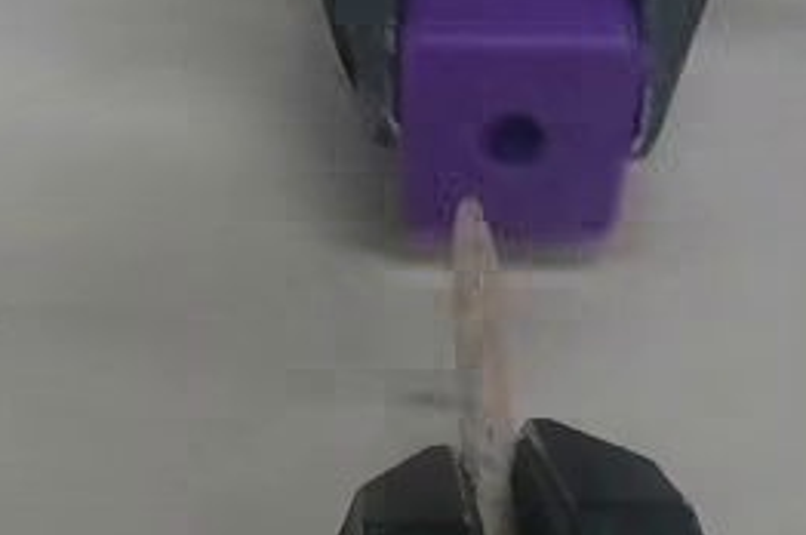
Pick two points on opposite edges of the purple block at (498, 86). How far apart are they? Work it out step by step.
Physical size ≈ 2.9 cm
Opposite edges: (401, 82), (641, 93)
Apparent size = √((641 − 401)² + (93 − 82)²) = 240 px
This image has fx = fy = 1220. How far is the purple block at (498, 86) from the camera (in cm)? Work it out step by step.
Distance from the camera = focal length × physical size ÷ apparent size = 1220 × 2.9 ÷ 240 = 14.7 cm
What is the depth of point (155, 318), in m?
0.154
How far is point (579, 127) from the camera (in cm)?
14.8
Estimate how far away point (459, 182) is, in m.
0.155
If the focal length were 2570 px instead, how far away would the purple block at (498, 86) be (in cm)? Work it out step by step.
Distance from the camera = focal length × physical size ÷ apparent size = 2570 × 2.9 ÷ 240 = 31.1 cm
